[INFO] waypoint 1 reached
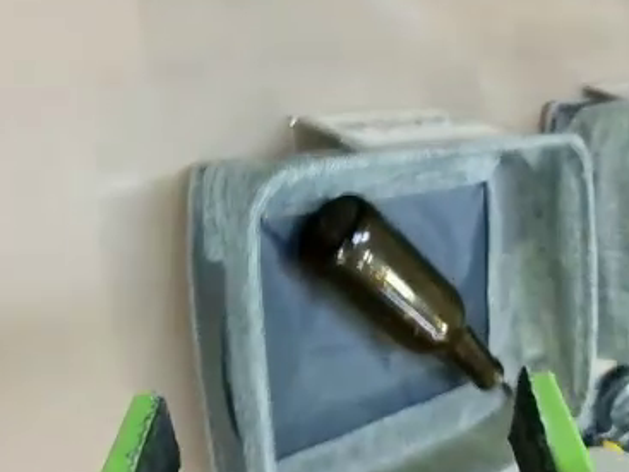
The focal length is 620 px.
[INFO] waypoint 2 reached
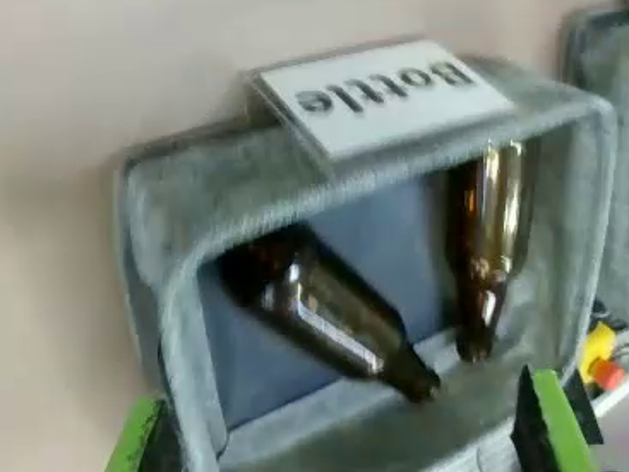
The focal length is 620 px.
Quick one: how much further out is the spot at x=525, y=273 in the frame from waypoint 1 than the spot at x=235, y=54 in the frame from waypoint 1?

About 12.1 centimetres

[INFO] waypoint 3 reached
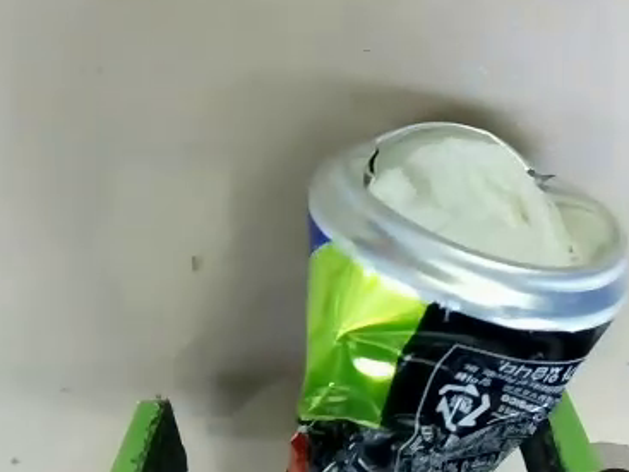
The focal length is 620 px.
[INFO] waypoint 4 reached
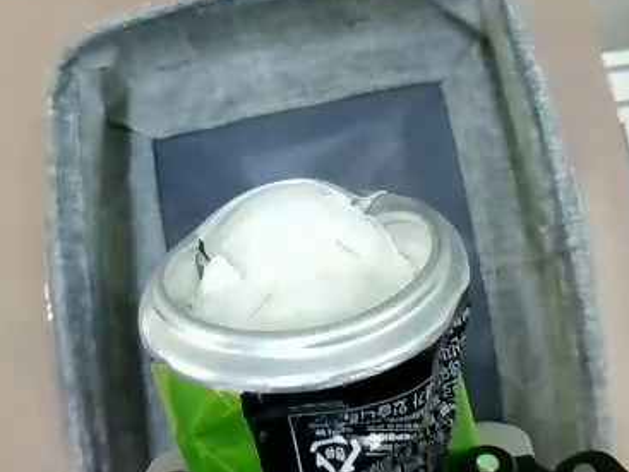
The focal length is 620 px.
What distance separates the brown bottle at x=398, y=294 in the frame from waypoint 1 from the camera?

About 37.7 centimetres

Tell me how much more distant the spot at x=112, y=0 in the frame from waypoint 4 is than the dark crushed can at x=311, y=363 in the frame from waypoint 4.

About 27.5 centimetres

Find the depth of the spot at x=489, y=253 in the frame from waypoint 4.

About 30.8 centimetres

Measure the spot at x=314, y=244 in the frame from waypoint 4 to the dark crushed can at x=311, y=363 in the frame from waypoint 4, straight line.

About 2.2 centimetres

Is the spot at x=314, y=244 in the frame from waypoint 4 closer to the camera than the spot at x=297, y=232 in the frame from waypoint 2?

Yes

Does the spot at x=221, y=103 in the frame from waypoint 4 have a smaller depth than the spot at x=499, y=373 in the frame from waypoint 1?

Yes

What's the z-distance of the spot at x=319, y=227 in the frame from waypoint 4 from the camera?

About 10.5 centimetres

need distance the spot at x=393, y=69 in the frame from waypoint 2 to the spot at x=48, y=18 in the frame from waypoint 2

About 17.4 centimetres

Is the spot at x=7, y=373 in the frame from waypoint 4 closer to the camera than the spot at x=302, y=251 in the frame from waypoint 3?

No

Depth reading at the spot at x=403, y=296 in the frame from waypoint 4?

About 9.6 centimetres

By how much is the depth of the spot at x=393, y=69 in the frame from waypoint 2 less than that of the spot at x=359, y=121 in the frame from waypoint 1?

6.9 centimetres

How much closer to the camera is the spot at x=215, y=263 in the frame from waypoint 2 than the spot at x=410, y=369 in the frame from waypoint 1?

11.9 centimetres

